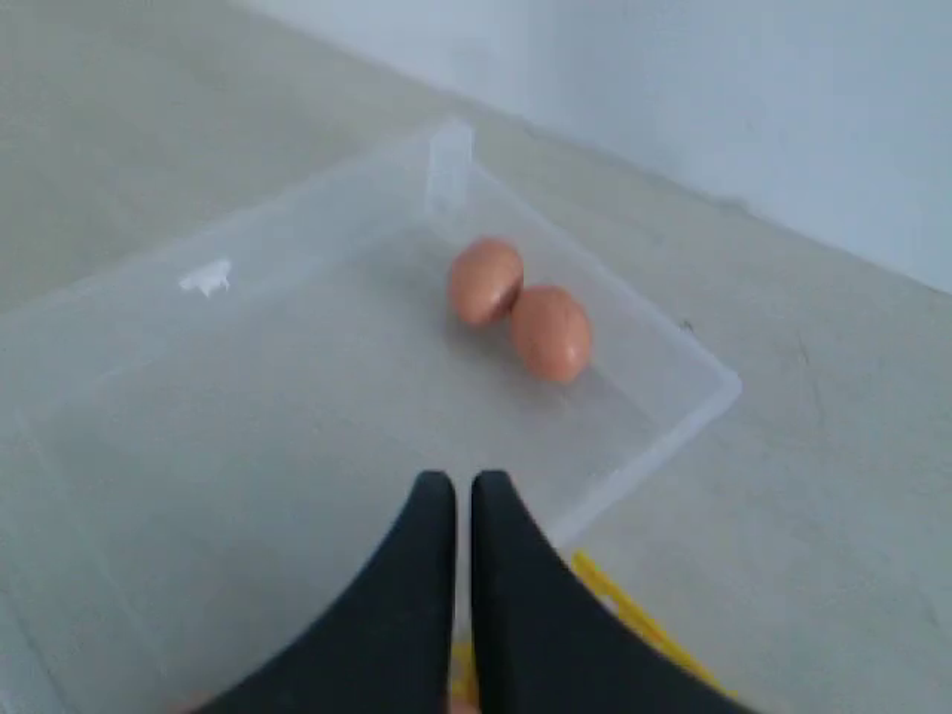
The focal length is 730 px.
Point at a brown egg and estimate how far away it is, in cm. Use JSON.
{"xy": [551, 323], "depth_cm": 36.8}
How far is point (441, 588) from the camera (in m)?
0.08
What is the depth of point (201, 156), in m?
0.49
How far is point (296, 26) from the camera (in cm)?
60.8
